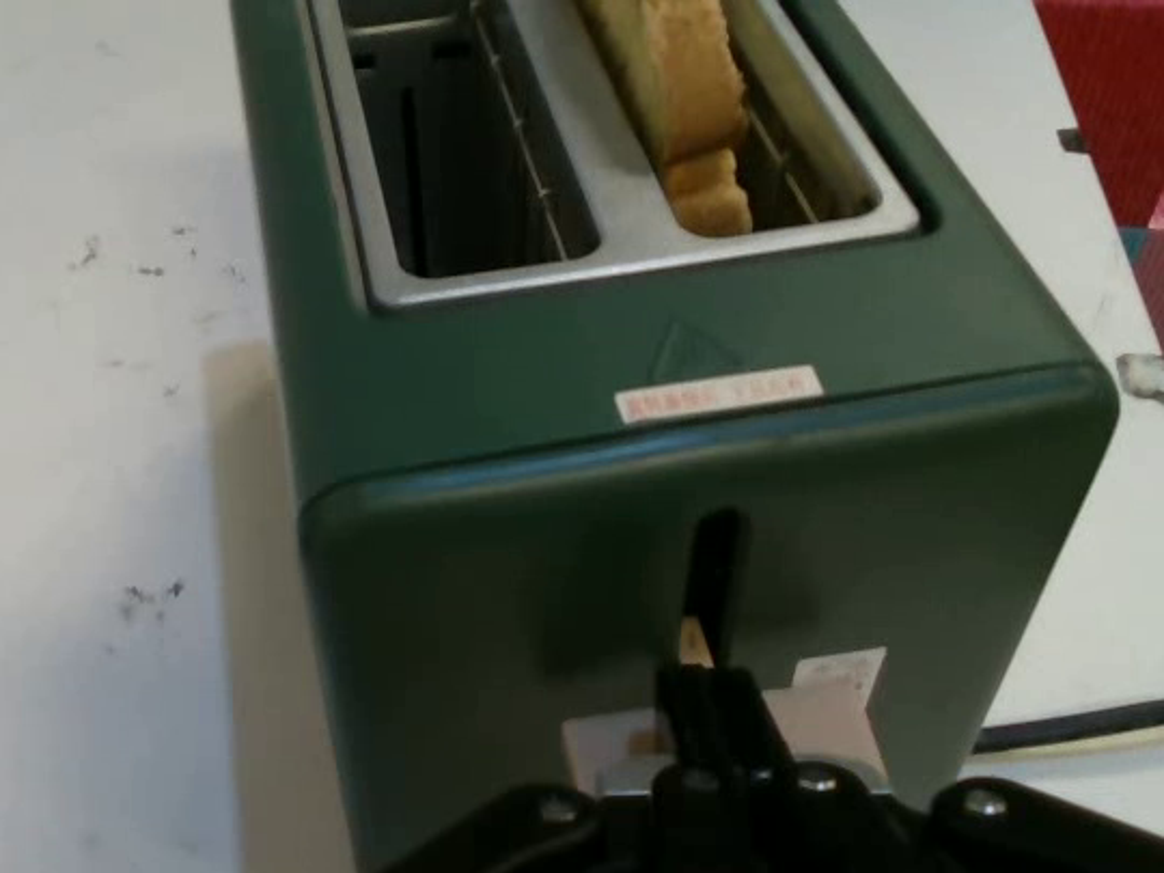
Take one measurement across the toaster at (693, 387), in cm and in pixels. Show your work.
Physical size ≈ 12.2 cm
Edges: (290, 436), (1082, 341)
Apparent size = √((1082 - 290)² + (436 - 341)²) = 798 px
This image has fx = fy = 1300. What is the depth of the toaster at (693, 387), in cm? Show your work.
Depth = focal length · physical size / apparent size = 1300 · 12.2 / 798 = 19.9 cm
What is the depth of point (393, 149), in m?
0.343
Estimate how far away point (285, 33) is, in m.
0.277
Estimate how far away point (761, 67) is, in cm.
26.3
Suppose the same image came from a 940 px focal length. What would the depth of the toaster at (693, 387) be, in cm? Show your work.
Depth = focal length · physical size / apparent size = 940 · 12.2 / 798 = 14.4 cm
